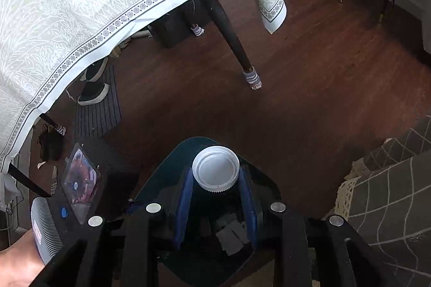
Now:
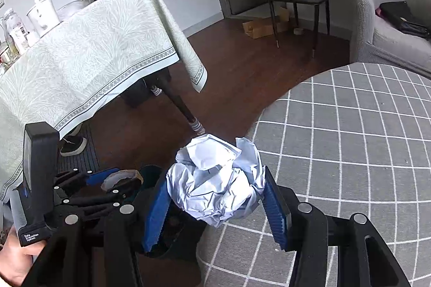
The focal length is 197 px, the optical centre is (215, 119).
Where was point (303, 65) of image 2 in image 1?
[370, 28]
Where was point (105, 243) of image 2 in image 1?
on the gripper
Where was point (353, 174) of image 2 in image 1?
out of view
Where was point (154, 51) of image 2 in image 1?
out of view
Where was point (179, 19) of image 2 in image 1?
out of view
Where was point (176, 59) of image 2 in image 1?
out of view
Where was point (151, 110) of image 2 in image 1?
[190, 53]
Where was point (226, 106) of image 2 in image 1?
[287, 58]
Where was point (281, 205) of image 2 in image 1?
on the gripper
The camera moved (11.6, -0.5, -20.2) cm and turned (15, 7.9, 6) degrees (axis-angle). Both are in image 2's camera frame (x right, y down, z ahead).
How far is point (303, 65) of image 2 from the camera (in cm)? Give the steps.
Match in image 1: (370, 28)
Lens distortion: too large to triangulate
Depth by eye ≈ 115.2 cm
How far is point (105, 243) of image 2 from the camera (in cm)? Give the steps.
Match in image 1: it moves with the camera, so can't triangulate
Depth by eye ≈ 4.9 cm
